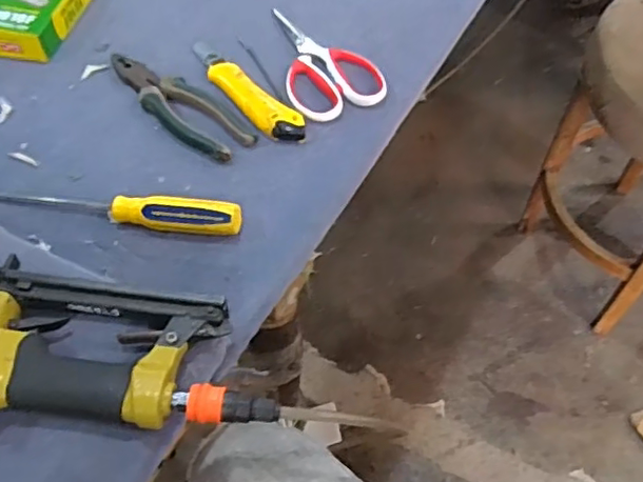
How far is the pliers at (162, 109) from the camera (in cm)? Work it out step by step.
Opposite edges: (110, 59), (231, 153)
Physical span across the line of sight ≈ 15.5 cm
Span in the image = √((231 − 110)² + (153 − 59)²) = 153 px
Focal length ≈ 630 px
Depth = focal length × physical span / span in the image = 630 × 15.5 / 153 = 63.8 cm
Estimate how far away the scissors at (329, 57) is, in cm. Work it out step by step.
Opposite edges: (274, 17), (384, 77)
Physical span across the line of sight ≈ 13.6 cm
Span in the image = √((384 − 274)² + (77 − 17)²) = 125 px
Depth = focal length × physical span / span in the image = 630 × 13.6 / 125 = 68.5 cm
